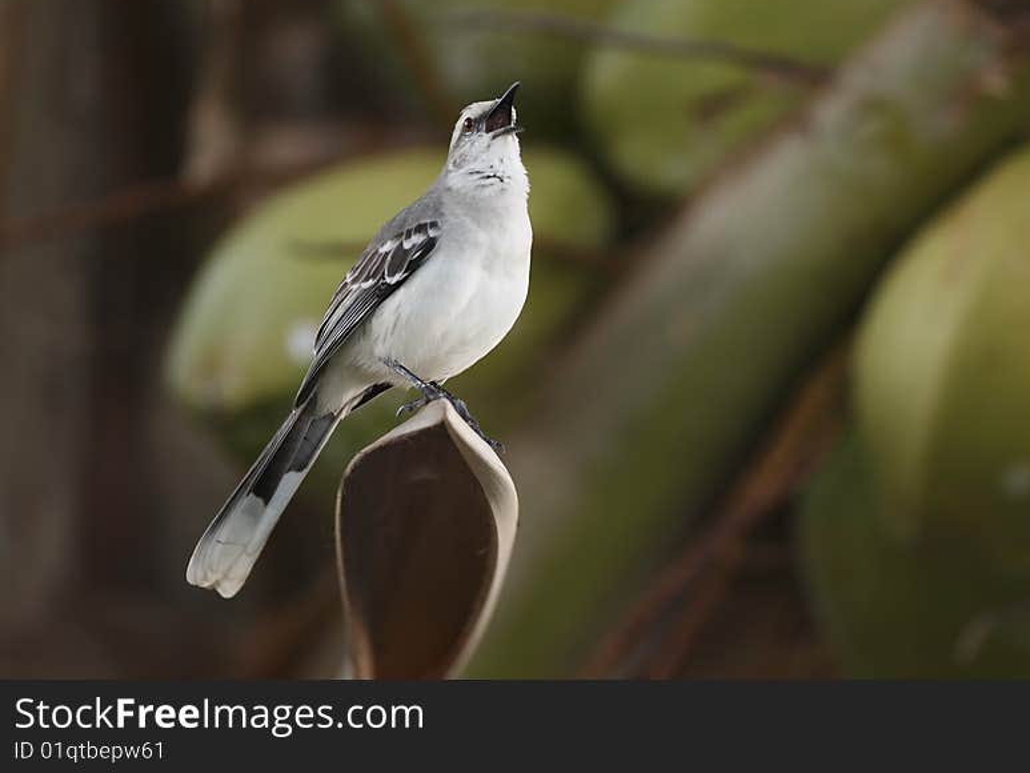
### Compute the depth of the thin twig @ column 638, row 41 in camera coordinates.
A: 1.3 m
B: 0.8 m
A

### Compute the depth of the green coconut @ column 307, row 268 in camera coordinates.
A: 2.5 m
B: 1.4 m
B

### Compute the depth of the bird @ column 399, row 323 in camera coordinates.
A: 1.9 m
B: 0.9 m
B

